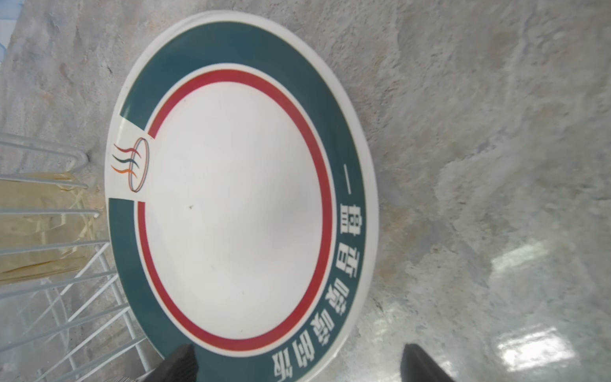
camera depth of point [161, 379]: 7.1 centimetres.
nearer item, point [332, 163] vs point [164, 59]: Point [332, 163].
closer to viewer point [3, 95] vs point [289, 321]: Point [289, 321].
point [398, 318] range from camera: 14.1 centimetres.
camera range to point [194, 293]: 16.2 centimetres.
